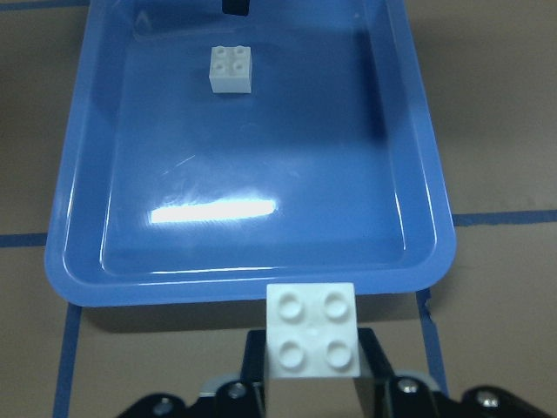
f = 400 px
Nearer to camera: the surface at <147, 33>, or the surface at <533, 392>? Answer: surface at <533, 392>
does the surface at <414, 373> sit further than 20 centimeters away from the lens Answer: yes
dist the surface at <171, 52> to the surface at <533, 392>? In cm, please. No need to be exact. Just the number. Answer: 37
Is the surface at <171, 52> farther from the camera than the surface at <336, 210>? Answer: yes
